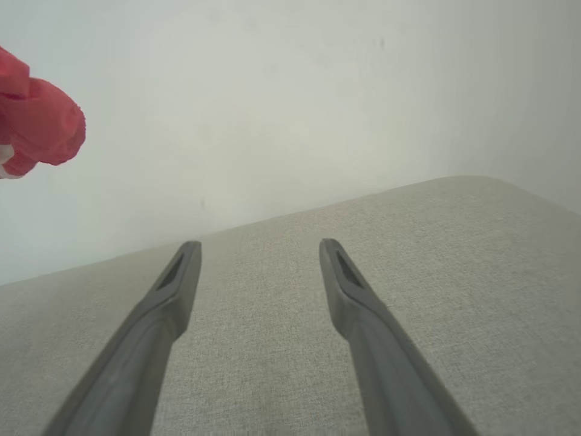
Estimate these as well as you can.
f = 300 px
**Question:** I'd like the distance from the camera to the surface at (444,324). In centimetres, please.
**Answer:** 22.4

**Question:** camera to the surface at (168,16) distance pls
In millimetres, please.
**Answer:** 477

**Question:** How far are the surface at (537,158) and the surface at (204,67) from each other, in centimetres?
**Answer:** 65.3

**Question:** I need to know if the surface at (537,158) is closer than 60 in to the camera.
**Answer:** yes

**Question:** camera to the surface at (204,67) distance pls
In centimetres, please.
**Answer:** 51.1

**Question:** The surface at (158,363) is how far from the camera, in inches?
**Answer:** 2.7

